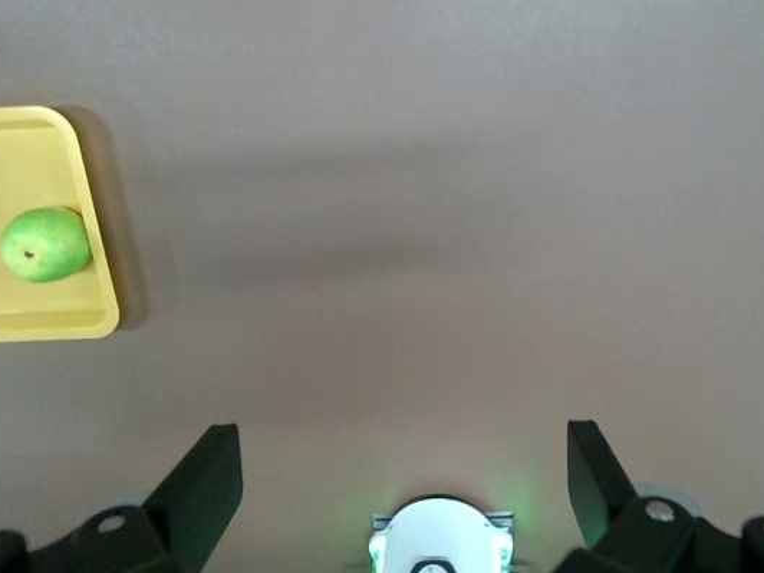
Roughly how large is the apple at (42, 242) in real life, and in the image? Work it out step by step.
Real size ≈ 7.5 cm
Endpoints: (35, 210), (52, 280)
Apparent size = √((52 - 35)² + (280 - 210)²) = 72 px
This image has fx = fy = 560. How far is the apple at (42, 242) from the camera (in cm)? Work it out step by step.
Depth = focal length × real size / apparent size = 560 × 7.5 / 72 = 58.3 cm
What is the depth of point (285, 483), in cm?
72.6
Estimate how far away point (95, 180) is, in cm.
61.2
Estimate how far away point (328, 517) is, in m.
0.741
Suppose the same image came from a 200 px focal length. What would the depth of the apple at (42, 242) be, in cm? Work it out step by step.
Depth = focal length × real size / apparent size = 200 × 7.5 / 72 = 20.8 cm
